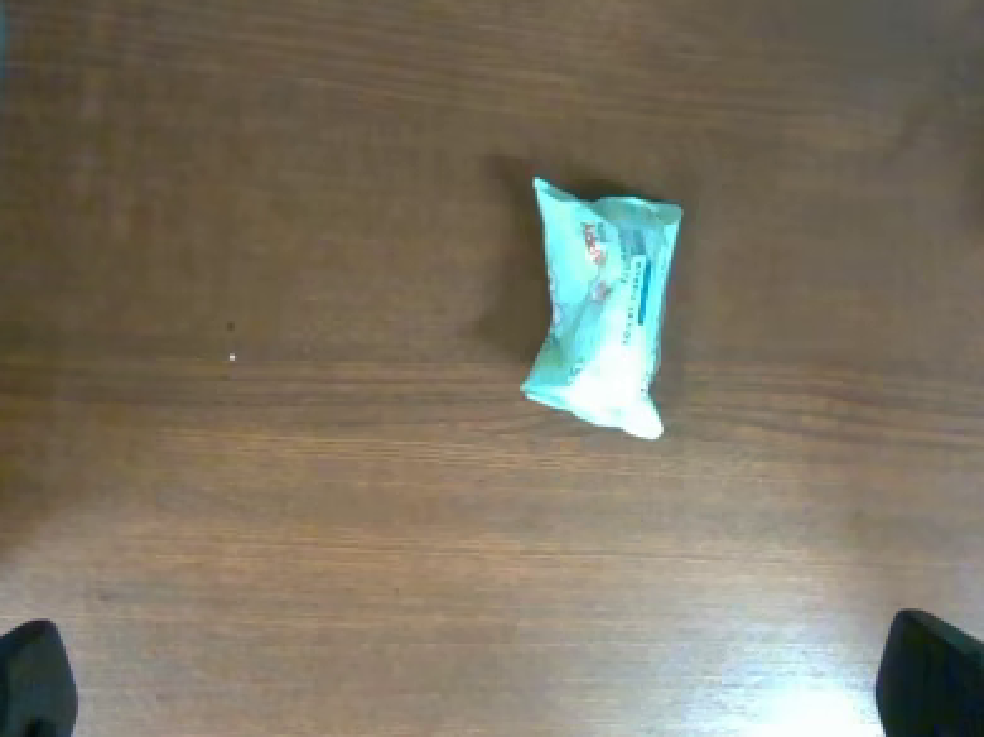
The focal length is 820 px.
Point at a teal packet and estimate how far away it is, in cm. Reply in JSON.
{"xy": [611, 235], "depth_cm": 40.1}
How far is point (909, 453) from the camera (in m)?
0.462
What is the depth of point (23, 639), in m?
0.087
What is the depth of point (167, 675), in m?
0.405
